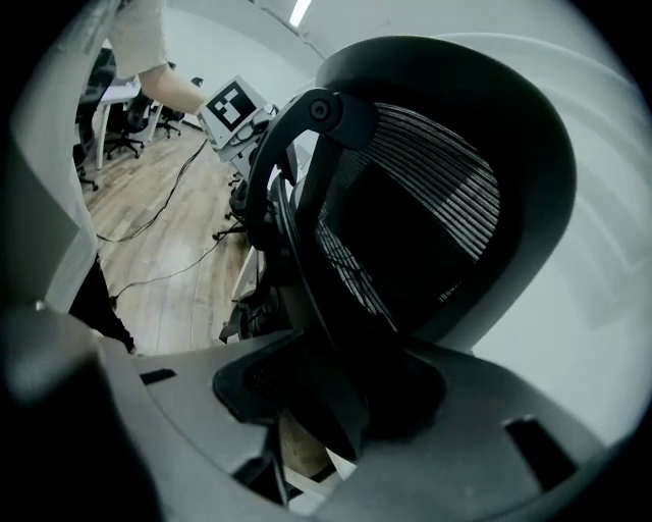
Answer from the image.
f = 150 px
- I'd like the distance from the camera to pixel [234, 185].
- 1871 millimetres.
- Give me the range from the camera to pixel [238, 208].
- 1022 millimetres.
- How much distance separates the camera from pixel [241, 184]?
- 1063 millimetres.
